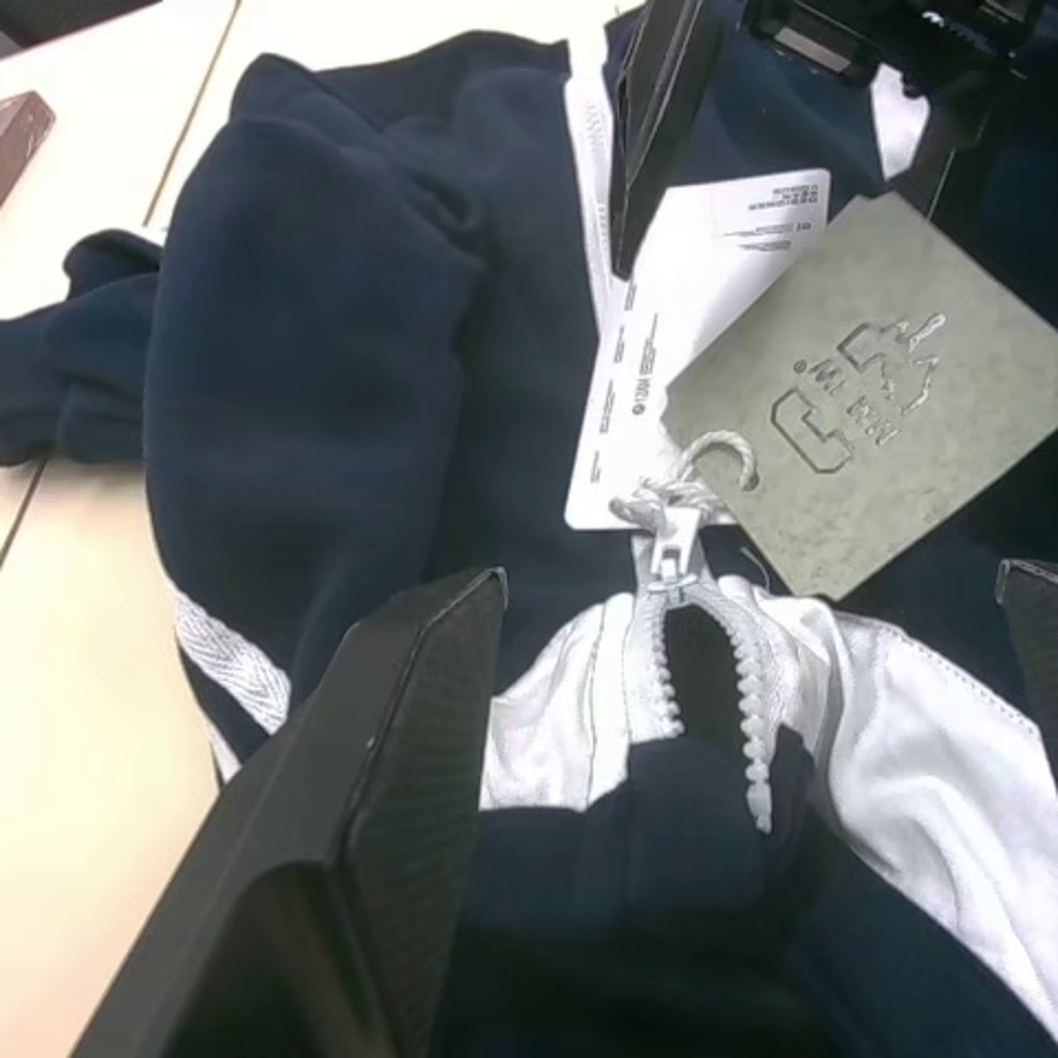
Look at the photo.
Operator: If a hook dragged the white paper tag at [724, 241] horizontally until it lined up with the picture's centre, would it move right or left?
Robot: Left
Operator: If x-coordinates increased from the right edge toward the left edge, would the white paper tag at [724, 241] have a higher x-coordinate than the grey card tag at [889, 380]?
Robot: Yes
Operator: With the camera turning rightward, would whatever is at the centre of the current view leave the shot earlier or later than the grey card tag at [889, 380]?
Robot: Earlier
